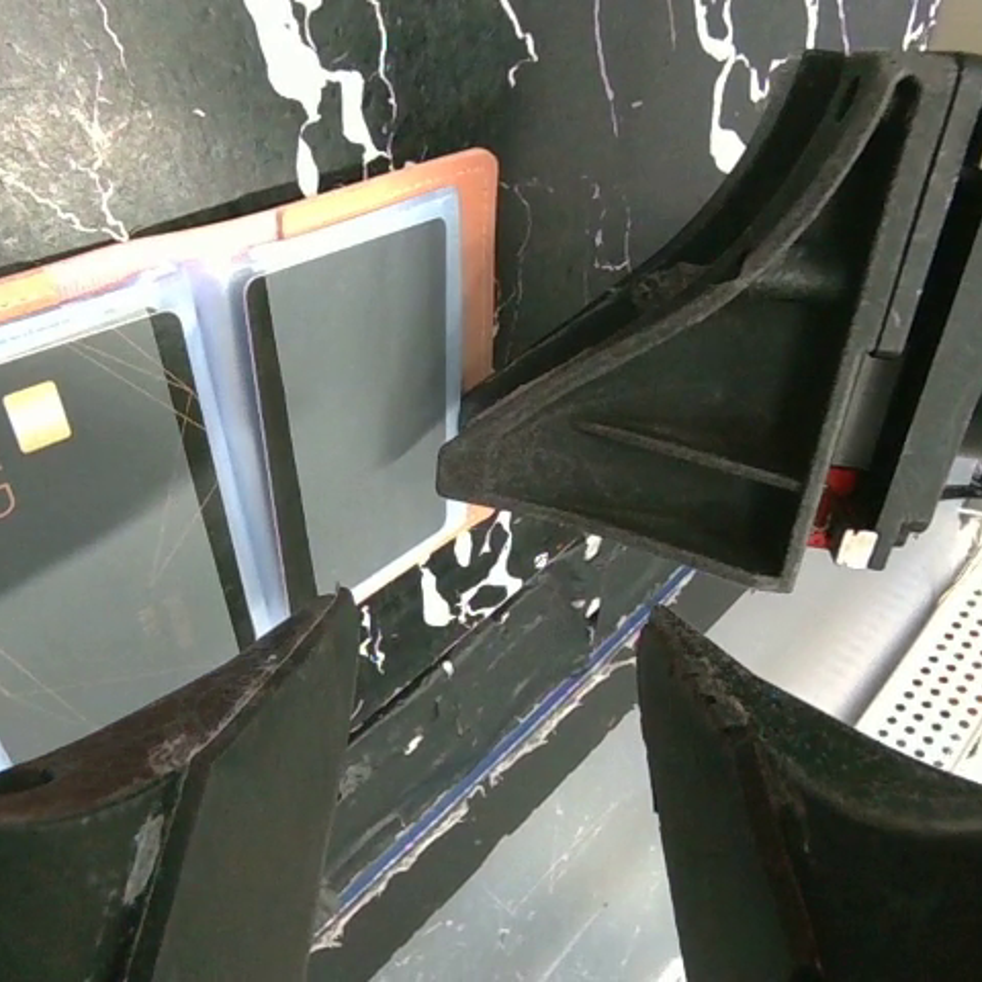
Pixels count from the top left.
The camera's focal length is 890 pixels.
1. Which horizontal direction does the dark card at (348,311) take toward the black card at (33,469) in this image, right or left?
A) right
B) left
B
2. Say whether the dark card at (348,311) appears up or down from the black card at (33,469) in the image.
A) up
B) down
A
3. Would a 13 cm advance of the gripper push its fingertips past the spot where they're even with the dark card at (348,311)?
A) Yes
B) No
A
